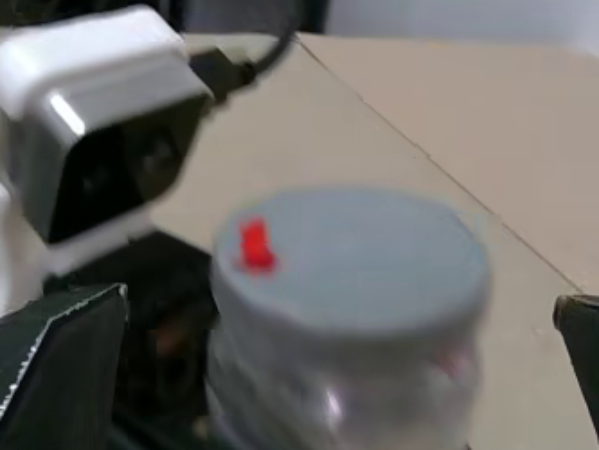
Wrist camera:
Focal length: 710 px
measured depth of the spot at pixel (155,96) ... 15.2 cm
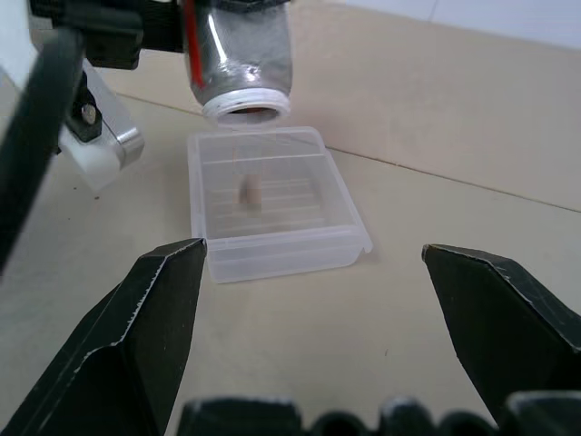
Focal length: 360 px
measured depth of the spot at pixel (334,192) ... 26.5 cm
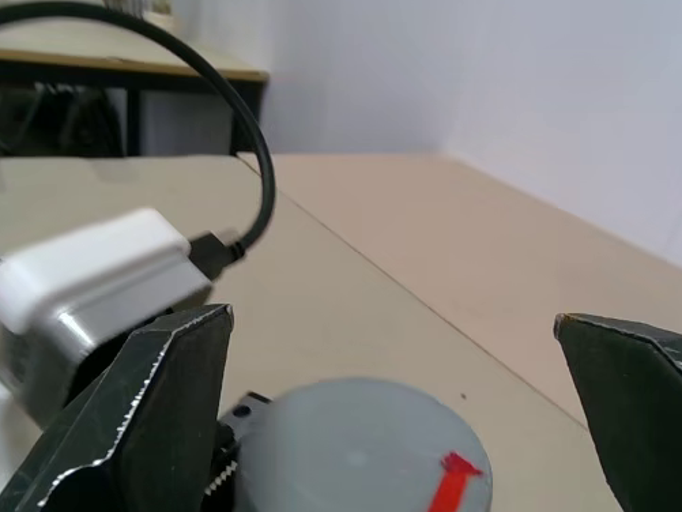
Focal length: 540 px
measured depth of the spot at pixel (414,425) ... 10.3 cm
